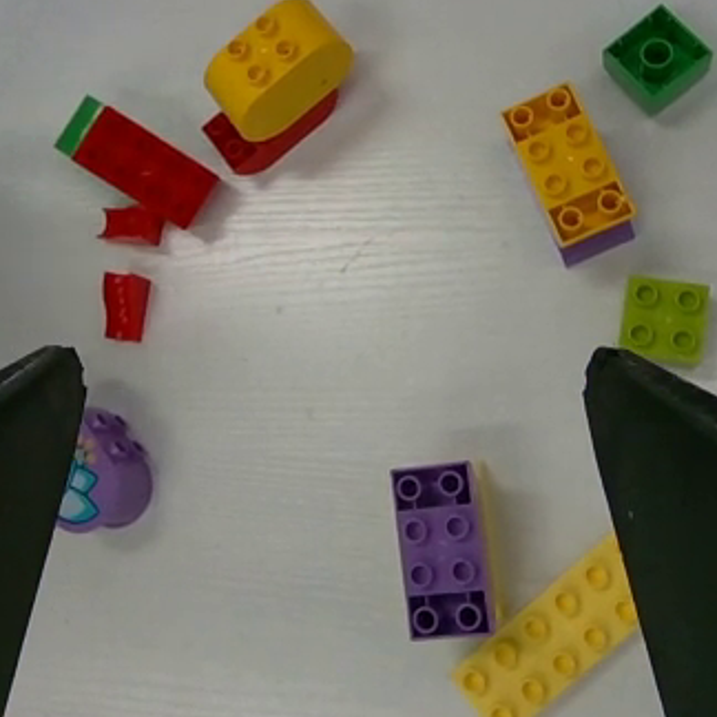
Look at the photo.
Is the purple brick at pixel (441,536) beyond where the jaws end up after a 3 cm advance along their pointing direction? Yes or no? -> Yes
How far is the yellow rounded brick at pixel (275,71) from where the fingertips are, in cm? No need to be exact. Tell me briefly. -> Around 25 cm to the yellow rounded brick at pixel (275,71).
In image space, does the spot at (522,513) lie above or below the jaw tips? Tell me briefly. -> The spot at (522,513) appears below the jaw tips in the photo.
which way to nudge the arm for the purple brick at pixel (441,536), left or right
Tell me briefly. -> Looks like right.
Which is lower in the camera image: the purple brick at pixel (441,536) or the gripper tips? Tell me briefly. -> The purple brick at pixel (441,536) is lower in the camera image.
